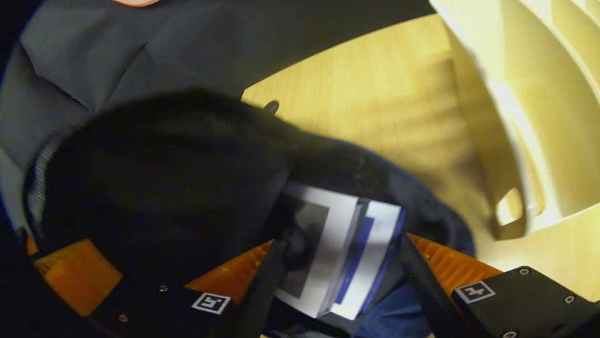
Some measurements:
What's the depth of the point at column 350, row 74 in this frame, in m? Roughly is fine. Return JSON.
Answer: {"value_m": 0.40}
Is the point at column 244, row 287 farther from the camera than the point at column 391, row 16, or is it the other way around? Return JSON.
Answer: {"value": "point at column 391, row 16"}
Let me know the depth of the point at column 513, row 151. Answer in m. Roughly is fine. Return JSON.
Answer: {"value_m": 0.10}
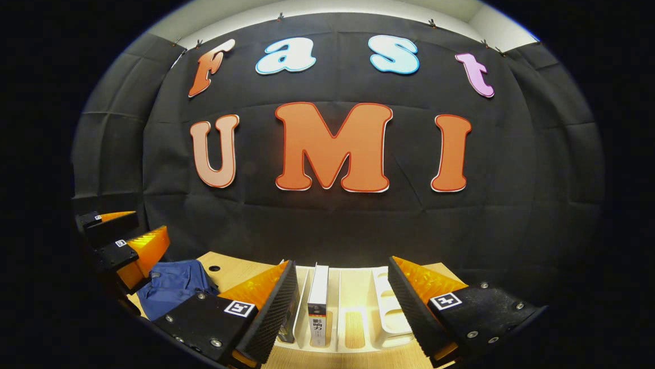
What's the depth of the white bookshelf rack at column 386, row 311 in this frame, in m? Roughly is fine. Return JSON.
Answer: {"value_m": 0.27}
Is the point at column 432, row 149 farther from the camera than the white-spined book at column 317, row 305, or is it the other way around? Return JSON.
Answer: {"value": "point at column 432, row 149"}
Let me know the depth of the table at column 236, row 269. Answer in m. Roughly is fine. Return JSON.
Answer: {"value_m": 0.63}
